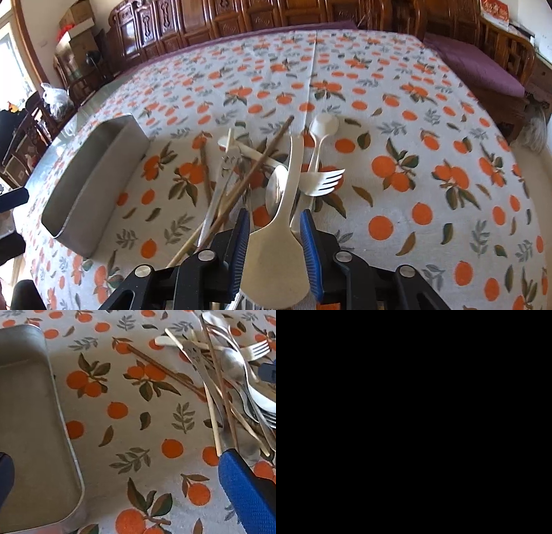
How far does the camera sit from the surface at (130, 502) (cm)? roughly 21.8 cm
Distance of the surface at (257, 331) from the lens (cm)? roughly 36.8 cm
Of the surface at (225, 406) and the surface at (17, 459), which sits deeper in the scene? the surface at (225, 406)
What's the camera's distance to the surface at (60, 443) (cm)? roughly 24.0 cm
